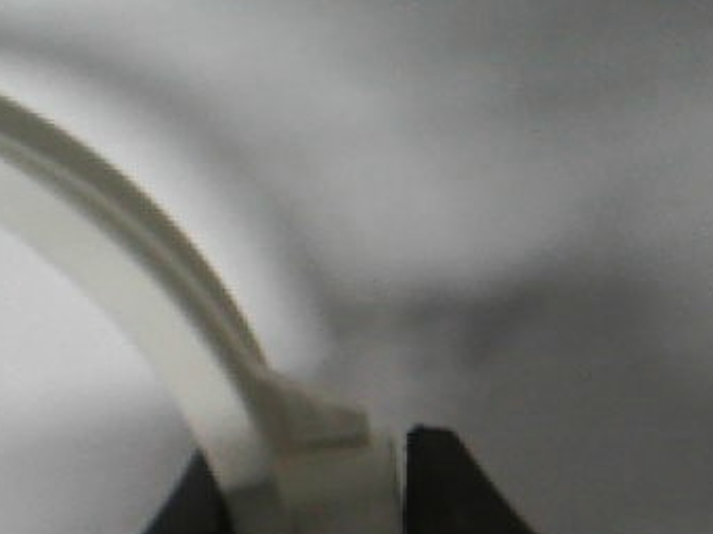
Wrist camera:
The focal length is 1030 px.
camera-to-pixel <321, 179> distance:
0.138 meters.
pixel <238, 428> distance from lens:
0.102 meters.
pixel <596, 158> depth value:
0.135 meters.
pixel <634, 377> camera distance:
0.142 meters.
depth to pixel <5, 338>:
0.146 meters.
